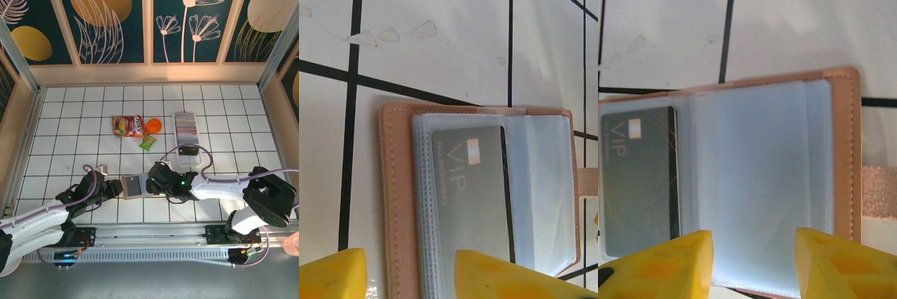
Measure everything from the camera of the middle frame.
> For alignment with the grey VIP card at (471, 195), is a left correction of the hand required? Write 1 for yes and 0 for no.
0
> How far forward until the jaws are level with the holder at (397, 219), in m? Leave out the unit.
0.028
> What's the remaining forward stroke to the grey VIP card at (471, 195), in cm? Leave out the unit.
4.5
